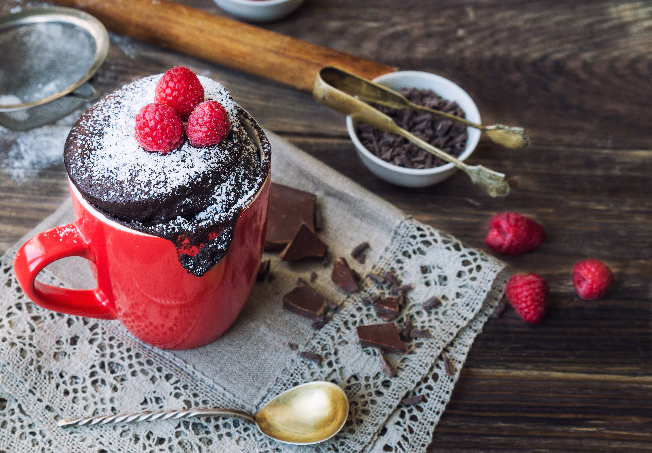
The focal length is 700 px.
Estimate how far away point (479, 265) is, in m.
0.346
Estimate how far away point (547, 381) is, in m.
0.330
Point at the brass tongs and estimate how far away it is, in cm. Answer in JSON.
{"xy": [345, 103], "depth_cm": 37.8}
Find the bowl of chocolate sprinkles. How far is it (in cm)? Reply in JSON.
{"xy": [420, 124], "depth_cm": 39.3}
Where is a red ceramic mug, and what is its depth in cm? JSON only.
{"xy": [148, 273], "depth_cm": 26.9}
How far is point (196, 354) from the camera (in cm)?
32.1
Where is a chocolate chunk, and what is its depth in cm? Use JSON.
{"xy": [287, 215], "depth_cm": 35.8}
